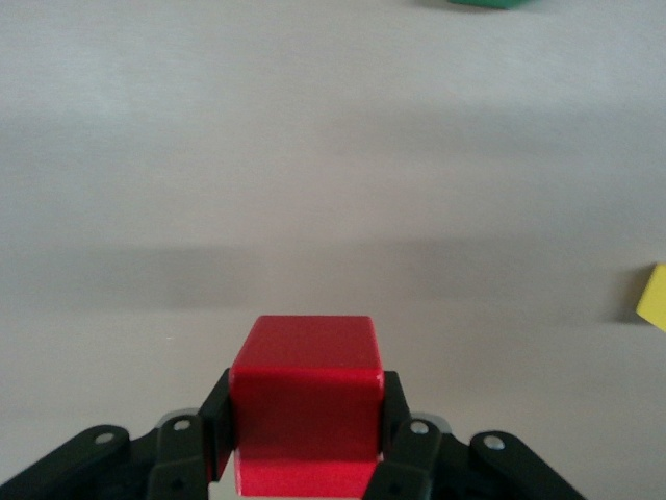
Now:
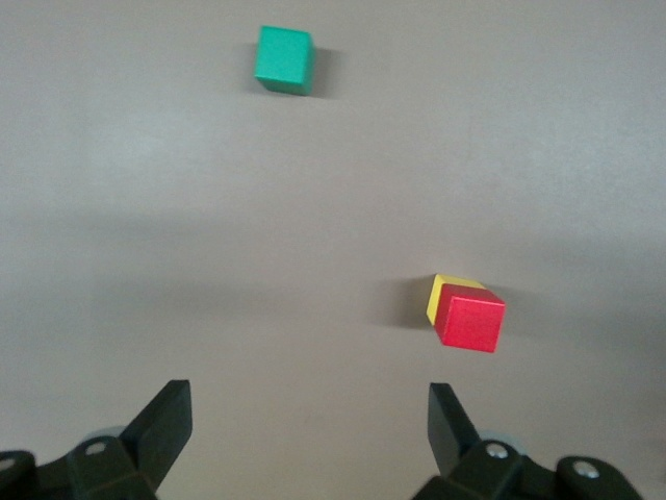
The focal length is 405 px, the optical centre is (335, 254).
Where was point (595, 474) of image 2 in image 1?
on the gripper
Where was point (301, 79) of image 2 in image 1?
out of view
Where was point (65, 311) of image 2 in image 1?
[129, 364]
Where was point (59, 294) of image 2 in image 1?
[118, 342]
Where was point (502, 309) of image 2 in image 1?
out of view
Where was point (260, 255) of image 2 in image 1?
[418, 263]
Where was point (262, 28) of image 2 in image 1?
out of view
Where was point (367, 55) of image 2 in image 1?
out of view
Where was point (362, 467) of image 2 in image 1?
hidden
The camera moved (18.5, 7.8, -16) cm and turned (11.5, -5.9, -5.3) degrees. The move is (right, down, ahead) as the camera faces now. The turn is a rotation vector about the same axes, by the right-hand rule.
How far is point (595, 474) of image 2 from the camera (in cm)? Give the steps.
In image 1: it moves with the camera, so can't triangulate
Depth ≈ 9.3 cm
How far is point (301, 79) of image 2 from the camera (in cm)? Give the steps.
In image 1: out of view, so can't triangulate
Depth ≈ 39.1 cm
